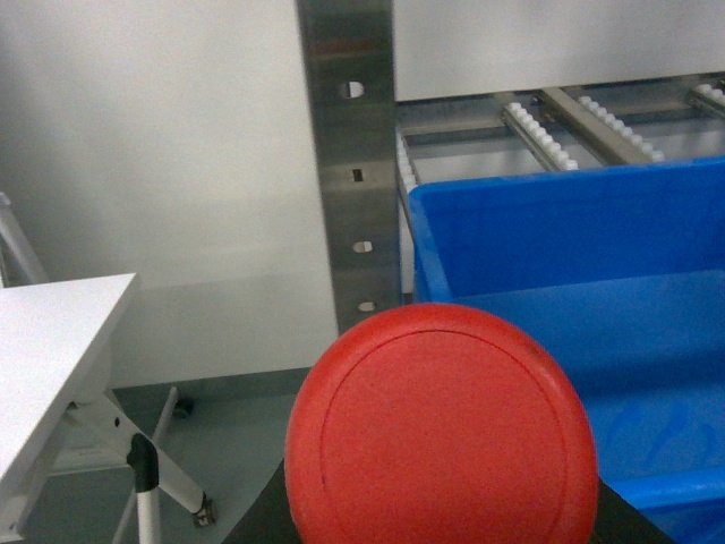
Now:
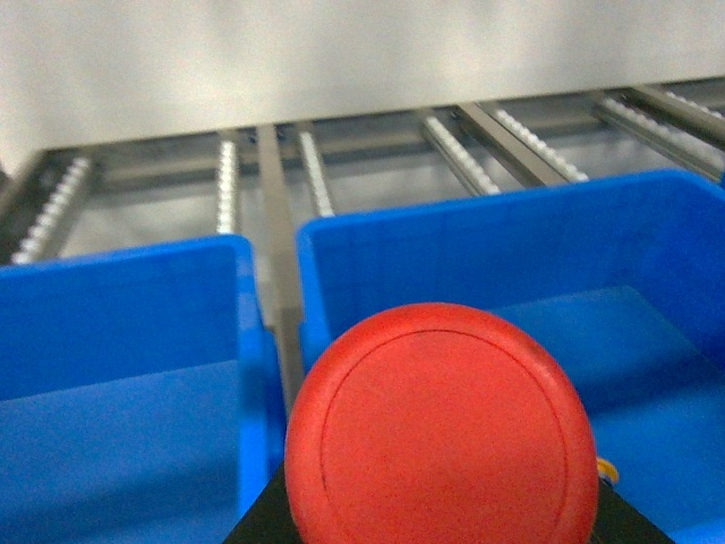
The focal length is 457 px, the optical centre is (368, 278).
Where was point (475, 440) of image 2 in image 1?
on the gripper
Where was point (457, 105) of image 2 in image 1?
[540, 90]
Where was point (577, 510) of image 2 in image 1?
on the gripper
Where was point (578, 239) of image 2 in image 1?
[675, 218]
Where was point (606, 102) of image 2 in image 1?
[701, 88]
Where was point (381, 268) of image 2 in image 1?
[480, 235]
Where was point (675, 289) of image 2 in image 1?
out of view
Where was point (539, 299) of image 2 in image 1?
[628, 277]
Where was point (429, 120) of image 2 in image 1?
[512, 105]
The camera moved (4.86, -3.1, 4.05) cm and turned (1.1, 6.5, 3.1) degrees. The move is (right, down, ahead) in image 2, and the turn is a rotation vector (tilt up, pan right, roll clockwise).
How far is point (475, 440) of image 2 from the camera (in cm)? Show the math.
In image 1: it moves with the camera, so can't triangulate
Depth: about 5.6 cm
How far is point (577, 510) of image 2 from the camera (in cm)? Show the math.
In image 1: it moves with the camera, so can't triangulate
Depth: about 6.2 cm
